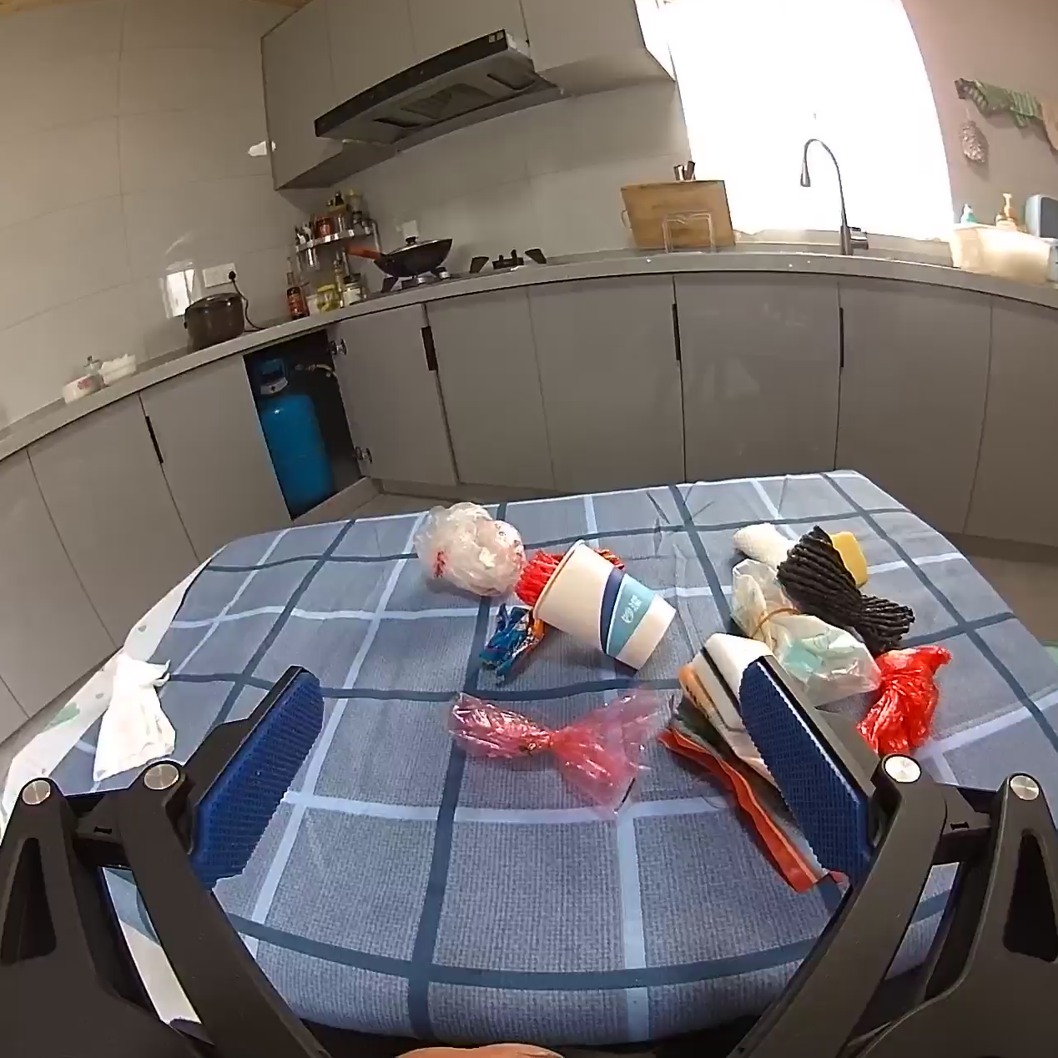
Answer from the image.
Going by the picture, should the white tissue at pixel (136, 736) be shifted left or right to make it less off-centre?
right
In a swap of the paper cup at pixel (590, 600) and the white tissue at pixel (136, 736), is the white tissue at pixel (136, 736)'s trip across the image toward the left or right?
right
